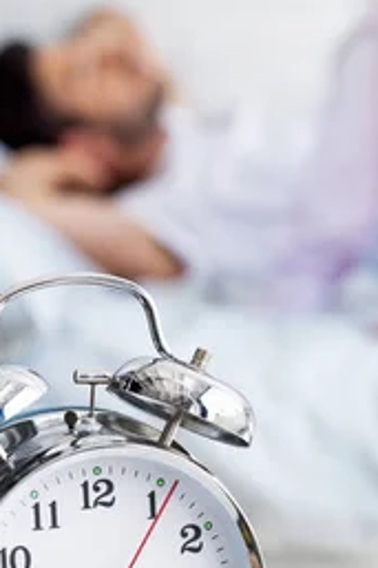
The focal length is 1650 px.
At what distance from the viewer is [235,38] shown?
1.84 meters

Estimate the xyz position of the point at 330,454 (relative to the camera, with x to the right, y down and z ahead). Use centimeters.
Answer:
(13, 16, 156)

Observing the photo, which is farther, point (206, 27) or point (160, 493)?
point (206, 27)

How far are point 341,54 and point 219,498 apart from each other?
1.21m

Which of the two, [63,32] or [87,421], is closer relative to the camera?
[87,421]

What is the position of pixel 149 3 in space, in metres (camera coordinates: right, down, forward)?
(-0.04, -0.31, 1.83)

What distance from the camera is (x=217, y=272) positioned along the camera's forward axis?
181 cm

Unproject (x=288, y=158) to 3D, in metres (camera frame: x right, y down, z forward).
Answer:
(0.11, -0.14, 1.82)

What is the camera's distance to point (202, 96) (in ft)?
6.04

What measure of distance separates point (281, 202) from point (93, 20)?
0.29m

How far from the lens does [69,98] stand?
182 cm

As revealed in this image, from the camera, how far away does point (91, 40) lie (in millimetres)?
1831

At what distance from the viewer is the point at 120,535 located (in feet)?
2.14

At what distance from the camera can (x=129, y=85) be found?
1837mm

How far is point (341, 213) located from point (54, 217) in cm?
31

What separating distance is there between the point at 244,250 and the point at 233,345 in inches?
8.3

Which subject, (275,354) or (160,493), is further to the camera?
(275,354)

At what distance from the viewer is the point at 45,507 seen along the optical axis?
64cm

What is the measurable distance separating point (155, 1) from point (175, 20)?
0.03 m

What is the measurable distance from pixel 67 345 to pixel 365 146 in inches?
16.9

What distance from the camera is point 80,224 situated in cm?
178
